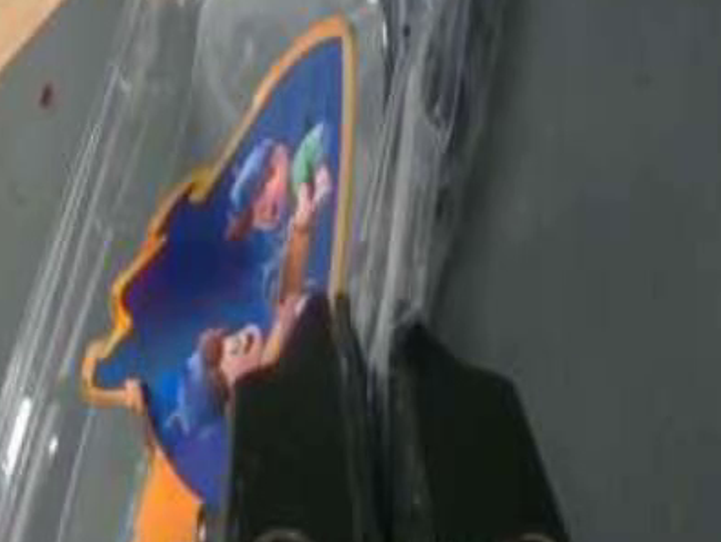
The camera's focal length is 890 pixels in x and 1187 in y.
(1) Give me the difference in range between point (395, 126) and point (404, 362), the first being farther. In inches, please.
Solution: 1.1
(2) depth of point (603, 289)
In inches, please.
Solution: 5.5
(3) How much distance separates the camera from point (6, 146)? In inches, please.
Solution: 12.9
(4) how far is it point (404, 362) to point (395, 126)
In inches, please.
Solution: 1.6
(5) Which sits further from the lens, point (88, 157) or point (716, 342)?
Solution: point (88, 157)
